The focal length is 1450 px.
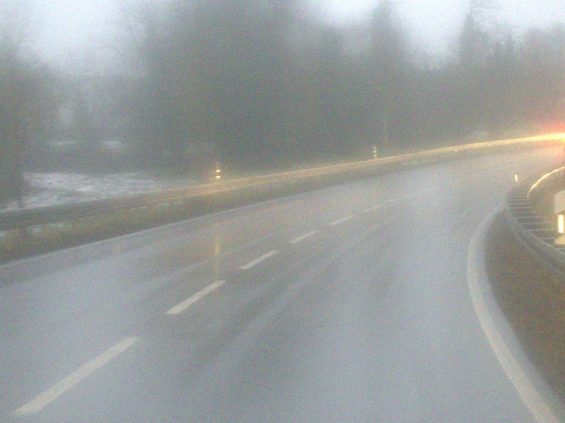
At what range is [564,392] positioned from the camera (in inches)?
431

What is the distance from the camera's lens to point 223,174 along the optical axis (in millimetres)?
40368

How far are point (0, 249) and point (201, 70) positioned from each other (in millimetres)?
27418

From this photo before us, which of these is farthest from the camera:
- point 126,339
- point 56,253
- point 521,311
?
point 56,253

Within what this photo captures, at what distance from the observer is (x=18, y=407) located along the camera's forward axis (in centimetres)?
920

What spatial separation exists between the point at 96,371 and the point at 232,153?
29387mm

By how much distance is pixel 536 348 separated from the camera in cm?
1316

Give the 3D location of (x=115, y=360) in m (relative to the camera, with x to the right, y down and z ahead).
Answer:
(-1.34, 1.20, 11.74)

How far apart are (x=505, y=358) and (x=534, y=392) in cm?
193

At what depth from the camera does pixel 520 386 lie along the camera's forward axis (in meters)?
10.8

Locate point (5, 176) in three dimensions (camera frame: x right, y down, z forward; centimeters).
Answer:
(-1156, -145, 6100)

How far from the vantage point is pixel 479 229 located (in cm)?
1492

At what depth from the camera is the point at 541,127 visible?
1479 cm

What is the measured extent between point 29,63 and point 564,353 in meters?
26.2

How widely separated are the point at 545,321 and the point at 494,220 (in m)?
1.17

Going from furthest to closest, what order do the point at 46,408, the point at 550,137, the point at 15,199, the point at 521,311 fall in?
the point at 15,199 > the point at 521,311 > the point at 550,137 > the point at 46,408

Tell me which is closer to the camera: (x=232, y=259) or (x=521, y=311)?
(x=521, y=311)

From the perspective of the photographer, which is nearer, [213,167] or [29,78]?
[29,78]

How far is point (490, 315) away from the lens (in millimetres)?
15722

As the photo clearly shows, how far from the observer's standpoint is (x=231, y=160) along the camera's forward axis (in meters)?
40.4

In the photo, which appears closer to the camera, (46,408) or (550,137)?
(46,408)

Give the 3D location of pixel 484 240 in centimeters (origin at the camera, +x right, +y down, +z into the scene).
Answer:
(207, 30, 1486)

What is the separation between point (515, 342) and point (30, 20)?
25641 millimetres
